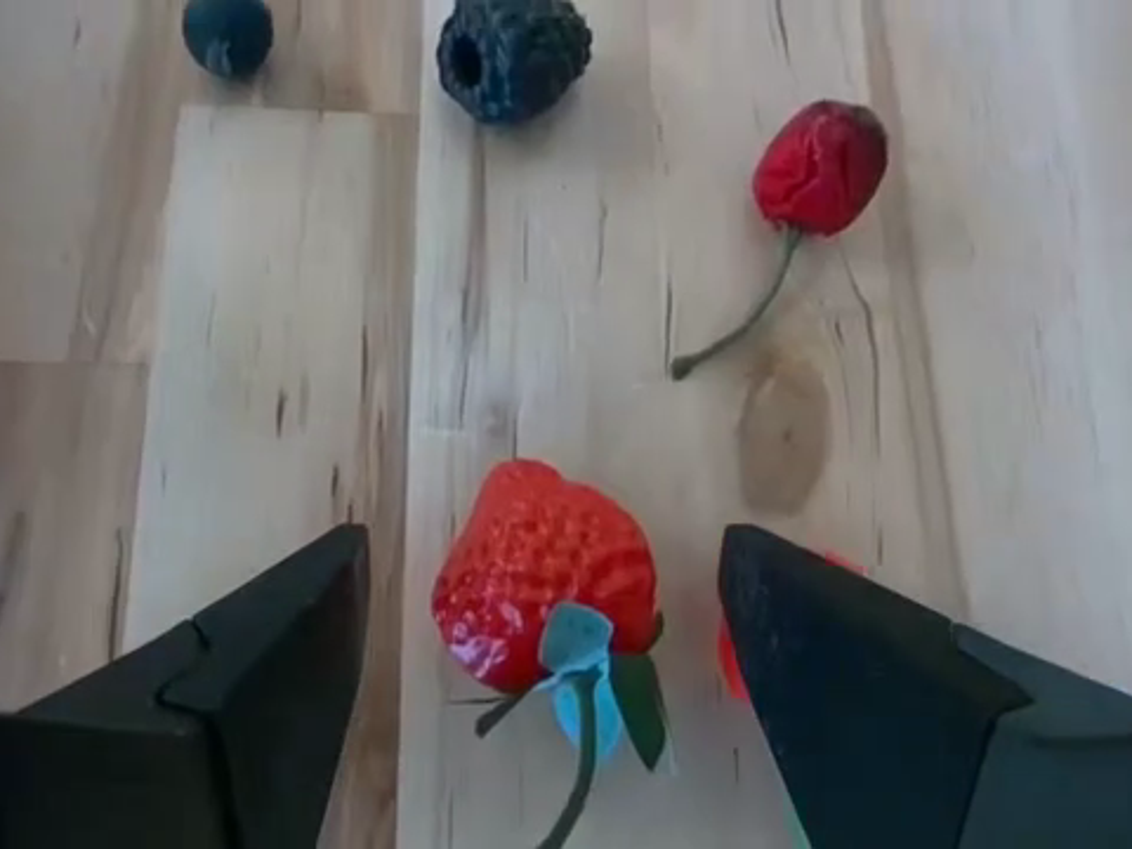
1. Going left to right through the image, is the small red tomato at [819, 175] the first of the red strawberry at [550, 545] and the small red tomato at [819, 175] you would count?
no
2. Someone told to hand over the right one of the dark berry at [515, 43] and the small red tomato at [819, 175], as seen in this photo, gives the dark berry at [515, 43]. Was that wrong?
yes
